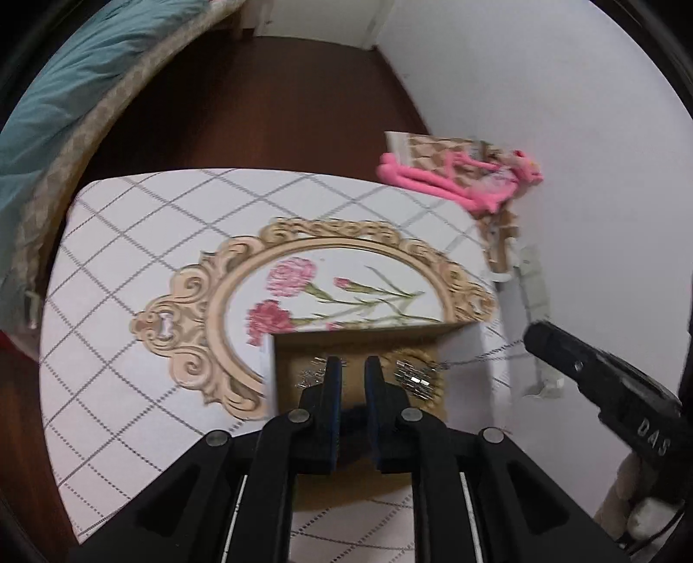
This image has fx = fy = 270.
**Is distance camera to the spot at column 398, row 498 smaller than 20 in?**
Yes

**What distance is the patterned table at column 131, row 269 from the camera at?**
0.197 m

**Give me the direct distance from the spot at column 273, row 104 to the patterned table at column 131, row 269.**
1.136 m

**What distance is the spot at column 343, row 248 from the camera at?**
0.275 m

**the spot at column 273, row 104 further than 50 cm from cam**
Yes

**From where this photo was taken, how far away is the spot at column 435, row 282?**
0.299 m

